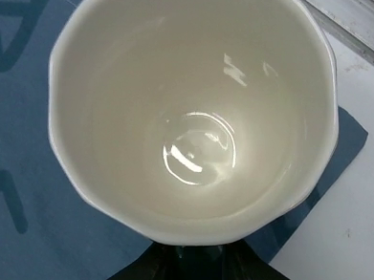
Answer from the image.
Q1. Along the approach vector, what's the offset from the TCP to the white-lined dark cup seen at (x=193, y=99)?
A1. 3.1 cm ahead.

